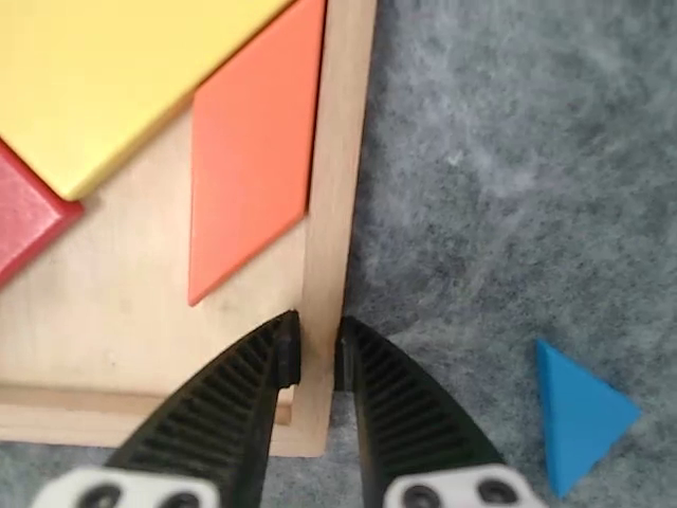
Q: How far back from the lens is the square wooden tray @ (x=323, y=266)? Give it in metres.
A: Approximately 0.118 metres
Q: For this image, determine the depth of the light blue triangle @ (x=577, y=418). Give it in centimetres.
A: Approximately 13.0 centimetres
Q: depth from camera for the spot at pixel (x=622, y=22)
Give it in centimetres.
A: Approximately 11.0 centimetres
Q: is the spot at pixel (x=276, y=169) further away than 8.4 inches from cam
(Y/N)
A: N
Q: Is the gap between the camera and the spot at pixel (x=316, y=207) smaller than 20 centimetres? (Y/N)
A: Y
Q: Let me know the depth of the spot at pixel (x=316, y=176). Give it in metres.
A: Approximately 0.111 metres
